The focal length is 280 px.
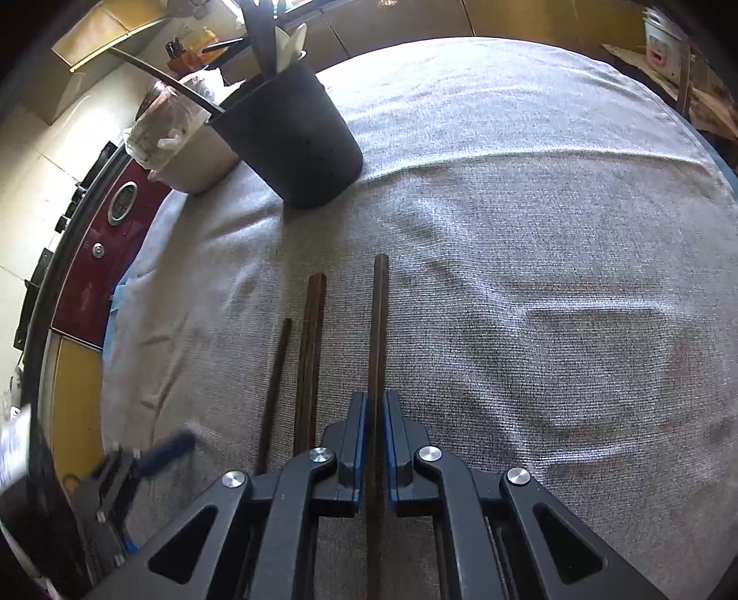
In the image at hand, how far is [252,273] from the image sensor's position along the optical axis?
0.653 feet

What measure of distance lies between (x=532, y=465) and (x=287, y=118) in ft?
0.712

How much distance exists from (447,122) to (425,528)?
267mm

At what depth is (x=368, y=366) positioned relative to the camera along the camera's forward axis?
5.47 inches

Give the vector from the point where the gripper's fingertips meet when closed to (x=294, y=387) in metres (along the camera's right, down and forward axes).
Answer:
(-0.046, -0.002, 0.023)

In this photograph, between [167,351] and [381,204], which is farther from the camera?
[167,351]

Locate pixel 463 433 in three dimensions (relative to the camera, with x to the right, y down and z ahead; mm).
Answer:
(38, 47, 112)

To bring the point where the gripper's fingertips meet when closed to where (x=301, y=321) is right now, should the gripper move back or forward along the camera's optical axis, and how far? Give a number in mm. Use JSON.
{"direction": "forward", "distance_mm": 35}

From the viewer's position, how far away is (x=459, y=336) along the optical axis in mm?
127

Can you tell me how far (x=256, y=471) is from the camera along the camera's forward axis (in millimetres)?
143

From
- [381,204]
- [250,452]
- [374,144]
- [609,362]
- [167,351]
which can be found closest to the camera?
[609,362]

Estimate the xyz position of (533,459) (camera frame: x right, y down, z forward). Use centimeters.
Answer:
(6.7, 5.6, 9.6)

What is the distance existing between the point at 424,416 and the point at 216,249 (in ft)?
0.790

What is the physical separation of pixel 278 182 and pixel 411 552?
23.5 cm

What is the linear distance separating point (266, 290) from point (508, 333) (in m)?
0.154

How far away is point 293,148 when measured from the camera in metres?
0.147

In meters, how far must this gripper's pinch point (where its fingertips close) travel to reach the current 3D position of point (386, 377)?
0.013

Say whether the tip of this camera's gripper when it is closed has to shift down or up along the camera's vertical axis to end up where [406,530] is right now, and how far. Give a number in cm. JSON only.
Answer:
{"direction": "down", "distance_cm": 5.8}

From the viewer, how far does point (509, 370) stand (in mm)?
112

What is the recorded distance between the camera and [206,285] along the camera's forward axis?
22.3 centimetres

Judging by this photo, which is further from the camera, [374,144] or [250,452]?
[374,144]

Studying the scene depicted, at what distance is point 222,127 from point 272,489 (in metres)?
0.185

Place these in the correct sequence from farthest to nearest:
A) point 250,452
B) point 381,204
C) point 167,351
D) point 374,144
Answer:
point 167,351
point 374,144
point 381,204
point 250,452

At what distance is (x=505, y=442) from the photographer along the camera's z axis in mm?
103

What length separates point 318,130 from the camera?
0.479ft

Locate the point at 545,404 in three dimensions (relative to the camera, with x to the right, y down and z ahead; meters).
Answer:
(0.073, 0.034, 0.102)

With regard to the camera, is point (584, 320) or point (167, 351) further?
point (167, 351)
